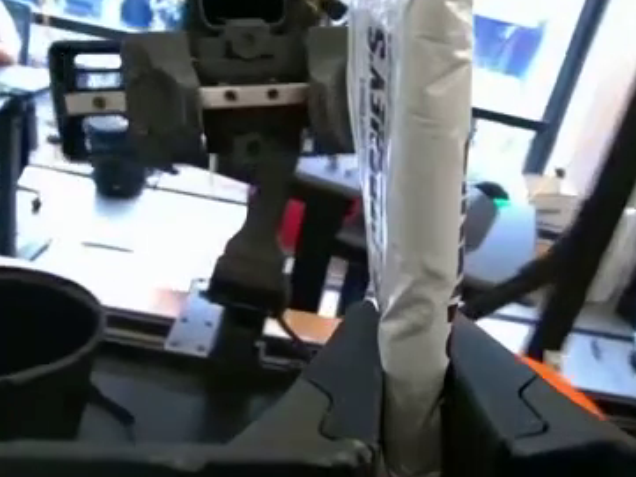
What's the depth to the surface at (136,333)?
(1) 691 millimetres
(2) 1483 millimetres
1

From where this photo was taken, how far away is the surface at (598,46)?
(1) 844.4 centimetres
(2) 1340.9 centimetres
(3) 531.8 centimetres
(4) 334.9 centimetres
4

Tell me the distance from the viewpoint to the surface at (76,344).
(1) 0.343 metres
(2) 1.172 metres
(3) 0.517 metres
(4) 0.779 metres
3

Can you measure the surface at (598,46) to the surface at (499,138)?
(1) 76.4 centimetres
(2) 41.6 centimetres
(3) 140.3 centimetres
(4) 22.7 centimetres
1

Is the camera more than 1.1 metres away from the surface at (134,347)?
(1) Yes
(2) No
2

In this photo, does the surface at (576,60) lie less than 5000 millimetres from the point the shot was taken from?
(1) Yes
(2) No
1

